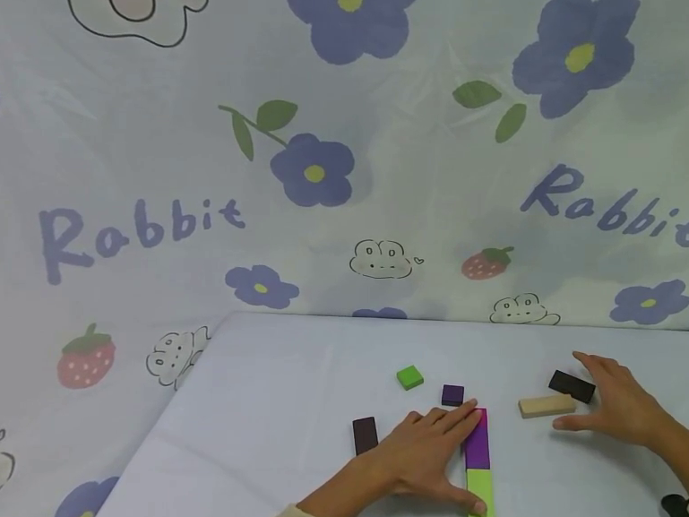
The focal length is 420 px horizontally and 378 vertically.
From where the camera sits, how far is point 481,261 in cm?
58.5

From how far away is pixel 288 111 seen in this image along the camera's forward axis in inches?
19.29

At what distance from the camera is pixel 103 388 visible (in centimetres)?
60.4

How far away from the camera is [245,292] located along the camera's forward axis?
746 millimetres

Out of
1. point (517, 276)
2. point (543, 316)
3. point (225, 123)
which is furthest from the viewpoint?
point (543, 316)

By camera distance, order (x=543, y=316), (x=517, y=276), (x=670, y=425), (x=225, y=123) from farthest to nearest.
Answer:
(x=543, y=316) > (x=517, y=276) > (x=225, y=123) > (x=670, y=425)

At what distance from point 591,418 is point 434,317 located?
31.1cm

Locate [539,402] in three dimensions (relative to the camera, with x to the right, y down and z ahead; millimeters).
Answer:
(269, 223, 530)

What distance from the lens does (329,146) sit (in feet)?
1.67

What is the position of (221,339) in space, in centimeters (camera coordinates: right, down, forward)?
(-20.0, 15.2, 75.2)

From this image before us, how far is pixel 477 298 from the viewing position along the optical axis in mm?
645

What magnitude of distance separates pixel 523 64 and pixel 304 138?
0.831ft

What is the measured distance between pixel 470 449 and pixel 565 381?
183 mm

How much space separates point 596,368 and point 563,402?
0.249 ft

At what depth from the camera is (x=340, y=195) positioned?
1.809ft

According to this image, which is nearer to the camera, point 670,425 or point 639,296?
point 670,425

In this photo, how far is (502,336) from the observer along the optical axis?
67.5 cm

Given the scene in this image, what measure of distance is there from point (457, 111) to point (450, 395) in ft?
1.35

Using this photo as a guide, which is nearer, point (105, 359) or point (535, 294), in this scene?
point (105, 359)

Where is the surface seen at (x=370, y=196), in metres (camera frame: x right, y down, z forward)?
(0.034, -0.088, 0.543)

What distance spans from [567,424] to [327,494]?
0.991 feet

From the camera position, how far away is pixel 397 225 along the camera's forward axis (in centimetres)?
56.9

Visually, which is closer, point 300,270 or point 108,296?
point 108,296
